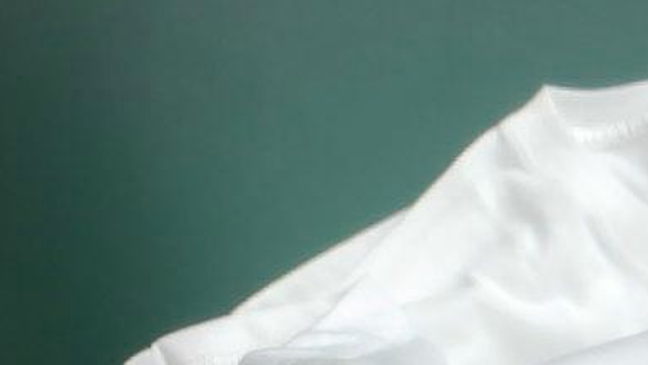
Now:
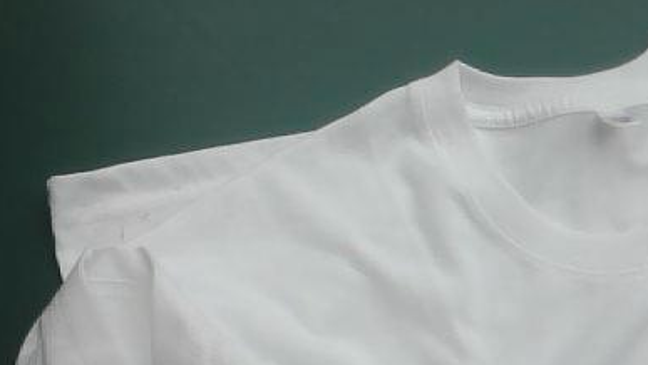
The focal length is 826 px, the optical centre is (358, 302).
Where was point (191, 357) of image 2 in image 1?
out of view
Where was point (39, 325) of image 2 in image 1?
out of view
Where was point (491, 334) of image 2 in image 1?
out of view
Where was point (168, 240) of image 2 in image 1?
out of view
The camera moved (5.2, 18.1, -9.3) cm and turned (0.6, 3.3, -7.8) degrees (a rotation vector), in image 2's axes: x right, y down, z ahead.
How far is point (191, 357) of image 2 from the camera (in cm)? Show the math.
Same point in image 1: out of view, so can't triangulate
Depth by eye ≈ 33.8 cm
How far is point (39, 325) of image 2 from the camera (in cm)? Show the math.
Same point in image 1: out of view, so can't triangulate
Depth by eye ≈ 33.0 cm
